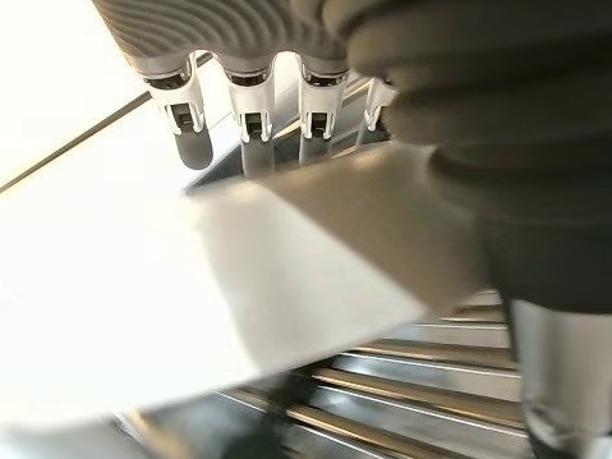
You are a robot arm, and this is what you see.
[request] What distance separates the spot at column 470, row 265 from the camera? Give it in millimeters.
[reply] The camera is 90 millimeters from the spot at column 470, row 265.
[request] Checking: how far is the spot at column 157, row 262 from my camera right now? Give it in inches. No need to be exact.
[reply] That's 4 inches.
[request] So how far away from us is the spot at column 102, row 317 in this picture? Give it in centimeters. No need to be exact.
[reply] Looks like 11 centimeters.
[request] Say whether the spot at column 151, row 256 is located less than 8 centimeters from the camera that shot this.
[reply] no
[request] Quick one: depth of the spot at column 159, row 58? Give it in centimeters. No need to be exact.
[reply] Somewhere near 9 centimeters.
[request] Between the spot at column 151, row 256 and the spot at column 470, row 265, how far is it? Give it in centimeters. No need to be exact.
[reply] Roughly 8 centimeters.
